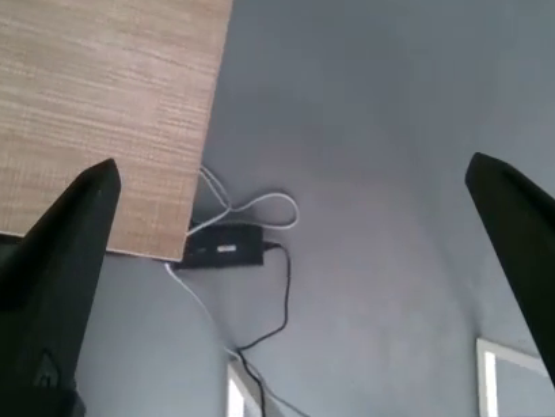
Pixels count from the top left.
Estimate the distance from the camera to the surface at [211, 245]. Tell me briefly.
The surface at [211, 245] sits about 1053 mm away.

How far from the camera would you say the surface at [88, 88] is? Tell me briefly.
The surface at [88, 88] sits about 279 mm away.

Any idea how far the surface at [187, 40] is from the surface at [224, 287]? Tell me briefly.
The distance is about 826 mm.

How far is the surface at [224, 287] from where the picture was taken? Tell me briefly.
That's 1065 mm.

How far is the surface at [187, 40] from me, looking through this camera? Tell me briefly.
About 301 mm.

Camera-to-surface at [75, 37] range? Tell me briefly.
Around 276 mm.

